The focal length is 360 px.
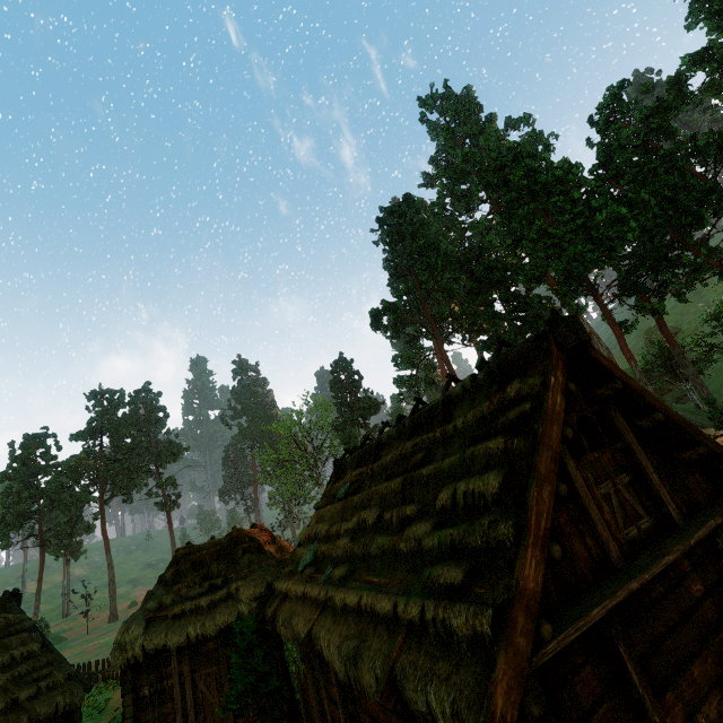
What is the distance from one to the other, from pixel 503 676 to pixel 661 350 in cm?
4645

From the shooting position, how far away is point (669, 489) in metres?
7.04

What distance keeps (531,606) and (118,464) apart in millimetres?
70770

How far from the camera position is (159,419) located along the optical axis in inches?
2621

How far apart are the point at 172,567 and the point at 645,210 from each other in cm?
4033

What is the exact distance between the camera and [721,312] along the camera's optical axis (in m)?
34.1

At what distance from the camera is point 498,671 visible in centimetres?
373

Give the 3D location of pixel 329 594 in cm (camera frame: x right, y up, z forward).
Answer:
(-75, -547, 848)

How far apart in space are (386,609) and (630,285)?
31449mm

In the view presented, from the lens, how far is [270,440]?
243 feet

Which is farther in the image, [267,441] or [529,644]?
[267,441]

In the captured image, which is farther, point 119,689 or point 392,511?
point 119,689

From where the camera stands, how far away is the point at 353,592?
7484 mm

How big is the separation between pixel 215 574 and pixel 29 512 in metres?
57.9

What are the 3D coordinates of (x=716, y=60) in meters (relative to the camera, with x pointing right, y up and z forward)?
(31.25, 26.48, 31.80)

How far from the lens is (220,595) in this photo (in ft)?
46.2

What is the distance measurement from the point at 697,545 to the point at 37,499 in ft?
241

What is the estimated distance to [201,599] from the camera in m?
14.2

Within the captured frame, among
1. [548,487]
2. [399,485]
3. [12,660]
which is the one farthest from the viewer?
[12,660]

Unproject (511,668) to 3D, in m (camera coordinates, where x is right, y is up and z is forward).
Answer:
(1.55, -3.18, 3.75)

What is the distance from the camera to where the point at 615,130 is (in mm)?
32938

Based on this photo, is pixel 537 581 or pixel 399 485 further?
pixel 399 485

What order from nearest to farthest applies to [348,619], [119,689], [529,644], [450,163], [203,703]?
[529,644] → [348,619] → [203,703] → [119,689] → [450,163]
